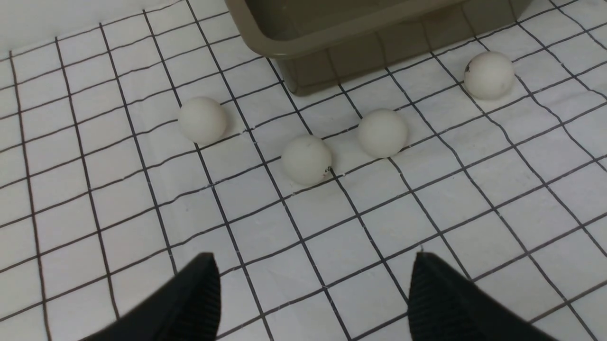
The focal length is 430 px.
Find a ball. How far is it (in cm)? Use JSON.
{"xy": [490, 69], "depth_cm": 35.8}
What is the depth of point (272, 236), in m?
0.333
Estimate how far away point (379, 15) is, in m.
0.317
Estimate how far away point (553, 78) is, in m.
0.391
